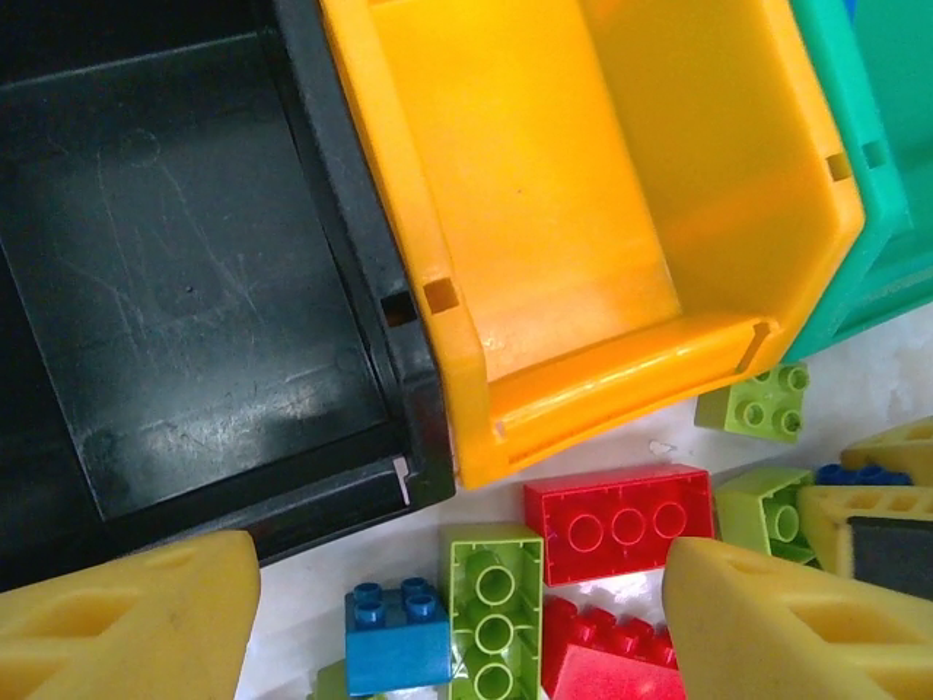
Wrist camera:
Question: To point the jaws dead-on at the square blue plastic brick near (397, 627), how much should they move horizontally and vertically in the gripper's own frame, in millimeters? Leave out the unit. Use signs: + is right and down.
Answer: -19, 78

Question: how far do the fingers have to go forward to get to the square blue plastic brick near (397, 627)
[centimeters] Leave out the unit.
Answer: 5.0

